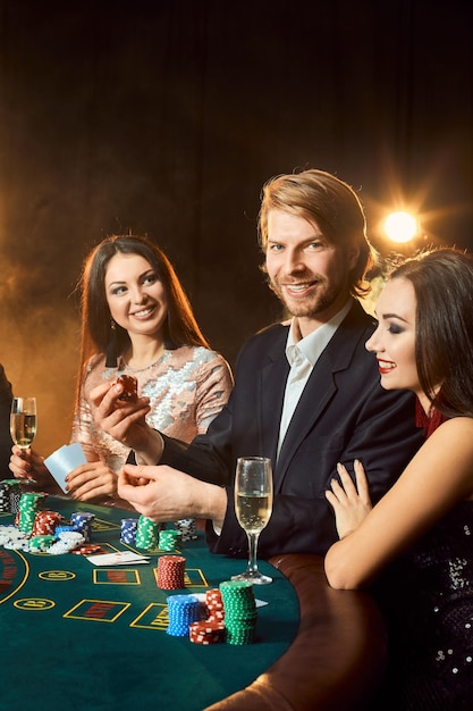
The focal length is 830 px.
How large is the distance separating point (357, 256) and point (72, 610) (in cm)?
157

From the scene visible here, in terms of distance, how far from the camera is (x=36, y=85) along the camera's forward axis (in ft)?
20.4

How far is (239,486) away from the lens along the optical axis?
174 cm

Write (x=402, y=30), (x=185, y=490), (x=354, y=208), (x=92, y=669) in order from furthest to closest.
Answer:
1. (x=402, y=30)
2. (x=354, y=208)
3. (x=185, y=490)
4. (x=92, y=669)

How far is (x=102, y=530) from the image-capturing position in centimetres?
224

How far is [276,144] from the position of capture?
644 centimetres

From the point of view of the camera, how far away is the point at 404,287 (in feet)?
6.49

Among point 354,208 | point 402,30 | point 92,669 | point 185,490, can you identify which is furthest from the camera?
point 402,30

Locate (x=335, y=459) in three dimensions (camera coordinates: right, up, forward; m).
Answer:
(0.27, -0.28, 2.27)

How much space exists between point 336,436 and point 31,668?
1227mm

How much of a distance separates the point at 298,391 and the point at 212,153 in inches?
169

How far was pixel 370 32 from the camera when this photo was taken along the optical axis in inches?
245

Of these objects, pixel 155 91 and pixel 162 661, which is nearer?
pixel 162 661

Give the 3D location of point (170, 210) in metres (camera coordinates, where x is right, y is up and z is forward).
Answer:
(-0.51, 1.12, 6.43)

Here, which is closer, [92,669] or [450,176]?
[92,669]

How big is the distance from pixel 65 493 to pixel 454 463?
157cm

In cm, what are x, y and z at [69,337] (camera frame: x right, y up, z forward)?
(-128, 14, 637)

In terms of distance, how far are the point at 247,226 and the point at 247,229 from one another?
27mm

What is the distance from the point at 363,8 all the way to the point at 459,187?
5.07 ft

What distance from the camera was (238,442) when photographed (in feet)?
8.56

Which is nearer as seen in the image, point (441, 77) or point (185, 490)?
point (185, 490)

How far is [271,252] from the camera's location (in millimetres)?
2666

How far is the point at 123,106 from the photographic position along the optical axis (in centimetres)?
639
